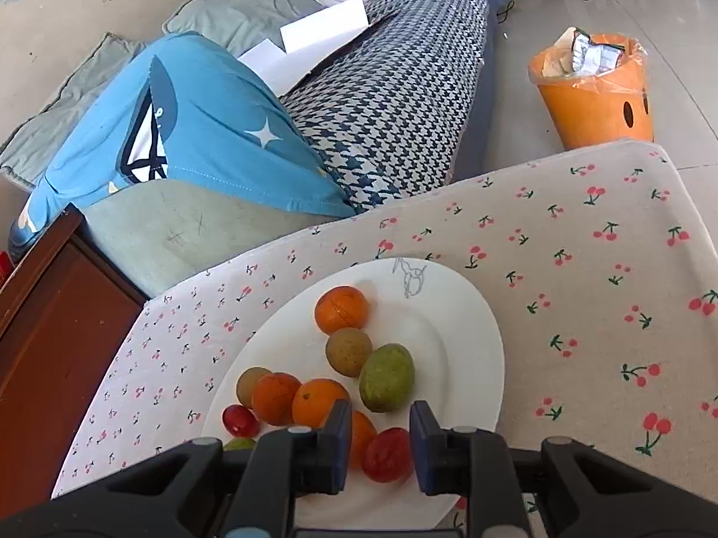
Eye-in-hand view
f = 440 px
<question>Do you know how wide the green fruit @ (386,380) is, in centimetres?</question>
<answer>2.7 centimetres</answer>
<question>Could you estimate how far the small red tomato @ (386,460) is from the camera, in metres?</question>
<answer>0.182 metres</answer>
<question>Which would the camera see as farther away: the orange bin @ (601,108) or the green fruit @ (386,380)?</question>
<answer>the orange bin</answer>
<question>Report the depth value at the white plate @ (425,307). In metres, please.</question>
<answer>0.243 metres</answer>
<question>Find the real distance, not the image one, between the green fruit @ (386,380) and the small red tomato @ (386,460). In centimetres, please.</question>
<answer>3.9 centimetres</answer>
